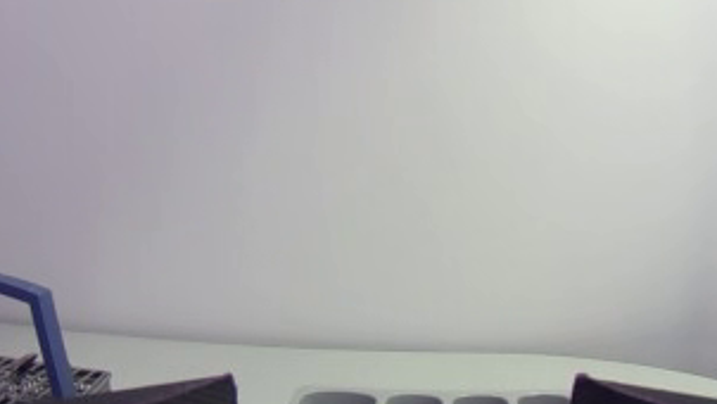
Is the spot at pixel (167, 20) less than 150 cm out from the lens? (Y/N) -> Y
From the camera, how far is the spot at pixel (58, 79)? Reply in plain English. -> The photo places the spot at pixel (58, 79) at a depth of 81.7 cm.
Looking at this photo, what's the depth of the spot at pixel (293, 150)? Reply in plain English. -> Along the camera's viewing axis, the spot at pixel (293, 150) is 79.3 cm out.
How much is the distance from the spot at pixel (362, 112) to the spot at pixel (58, 79)? Reply in plain English. -> The segment joining the spot at pixel (362, 112) and the spot at pixel (58, 79) has a length of 53.4 cm.
Check: the spot at pixel (153, 245) nearer than 40 cm to camera? (Y/N) -> N
Estimate how far from the lens the spot at pixel (362, 112) is. Reply in plain English. -> The depth of the spot at pixel (362, 112) is 77.8 cm.
